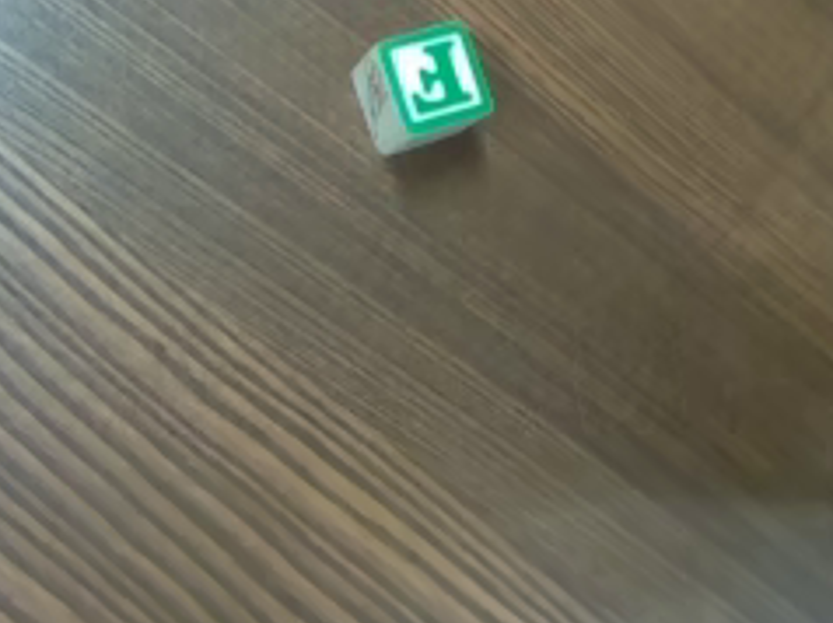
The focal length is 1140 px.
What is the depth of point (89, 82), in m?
0.331
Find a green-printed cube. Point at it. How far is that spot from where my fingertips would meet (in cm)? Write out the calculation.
Where the fingertips would meet: pixel (452, 572), depth ~ 9.5 cm
Green-printed cube: pixel (418, 75), depth ~ 33.2 cm
Ahead = object depth - fingertip depth = 33.2 - 9.5 = 23.7 cm
Right of the fingertips ~ -1.2 cm
Down from the fingertips ~ -6.1 cm
Distance = sqrt(ahead**2 + right**2 + down**2) = sqrt(23.7**2 + (-1.2)**2 + (-6.1)**2) = 24.5 cm
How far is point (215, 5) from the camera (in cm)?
34.7
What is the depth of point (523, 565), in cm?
34.6
